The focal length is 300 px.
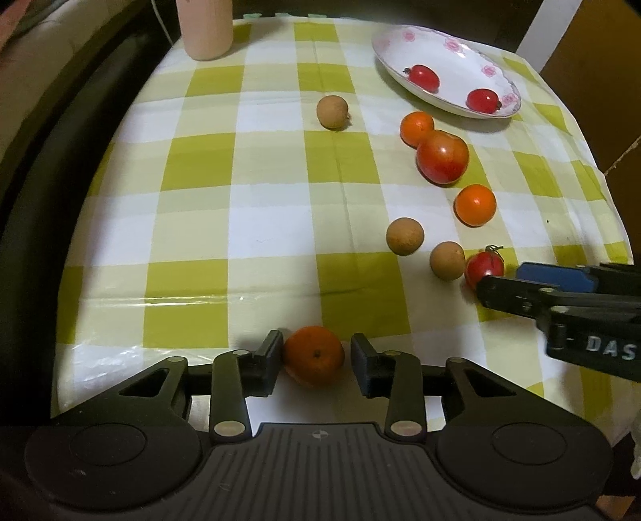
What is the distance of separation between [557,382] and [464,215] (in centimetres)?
16.2

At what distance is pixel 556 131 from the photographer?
27.4 centimetres

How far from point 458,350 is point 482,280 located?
0.052m

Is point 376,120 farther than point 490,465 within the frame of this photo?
Yes

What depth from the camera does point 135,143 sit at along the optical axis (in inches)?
8.10

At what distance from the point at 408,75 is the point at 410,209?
6.85 inches

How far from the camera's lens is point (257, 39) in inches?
10.96

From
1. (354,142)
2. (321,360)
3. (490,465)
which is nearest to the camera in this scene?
(490,465)

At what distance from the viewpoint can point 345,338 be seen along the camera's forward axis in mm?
175

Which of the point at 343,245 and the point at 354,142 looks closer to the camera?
the point at 343,245

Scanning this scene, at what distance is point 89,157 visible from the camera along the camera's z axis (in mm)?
188

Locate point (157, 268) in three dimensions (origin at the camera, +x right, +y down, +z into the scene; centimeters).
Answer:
(-10.5, -0.2, 17.4)

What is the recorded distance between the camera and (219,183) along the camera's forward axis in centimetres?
20.2

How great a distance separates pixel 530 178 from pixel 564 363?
7.39 inches

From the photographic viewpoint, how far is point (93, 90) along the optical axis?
179 millimetres

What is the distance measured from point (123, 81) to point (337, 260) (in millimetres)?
295

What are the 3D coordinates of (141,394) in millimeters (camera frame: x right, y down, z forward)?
(-54, 37, 74)

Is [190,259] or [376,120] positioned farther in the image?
[376,120]

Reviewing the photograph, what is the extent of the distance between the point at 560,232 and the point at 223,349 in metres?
0.316

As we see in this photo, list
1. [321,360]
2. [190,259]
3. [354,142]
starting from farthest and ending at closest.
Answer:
[354,142]
[190,259]
[321,360]

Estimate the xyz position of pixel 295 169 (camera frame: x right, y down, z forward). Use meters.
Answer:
(-0.017, -0.076, 0.214)

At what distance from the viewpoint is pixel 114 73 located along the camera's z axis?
0.668 feet

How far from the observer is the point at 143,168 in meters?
0.199
